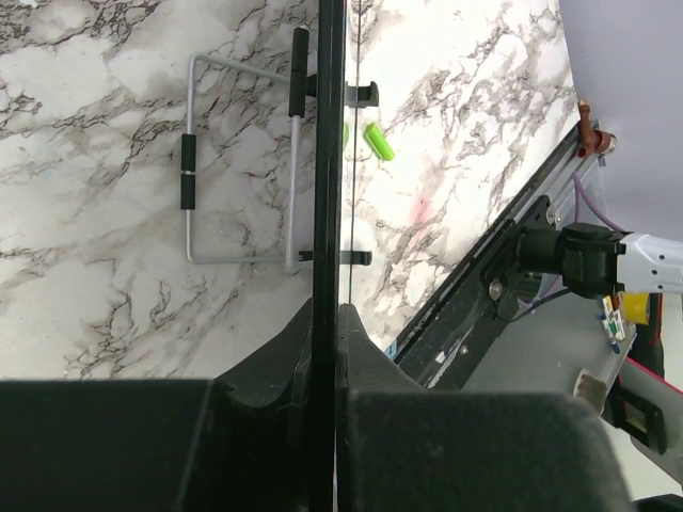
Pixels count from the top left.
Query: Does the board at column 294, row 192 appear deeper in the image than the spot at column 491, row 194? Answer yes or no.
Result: no
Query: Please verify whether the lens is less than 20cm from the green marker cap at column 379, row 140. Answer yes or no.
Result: no
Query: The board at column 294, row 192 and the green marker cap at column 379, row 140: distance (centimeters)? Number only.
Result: 11.0
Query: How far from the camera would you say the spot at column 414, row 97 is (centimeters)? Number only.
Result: 45.0
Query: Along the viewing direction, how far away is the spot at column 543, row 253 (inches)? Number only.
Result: 22.4
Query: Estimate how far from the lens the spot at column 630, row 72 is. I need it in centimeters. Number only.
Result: 64.8
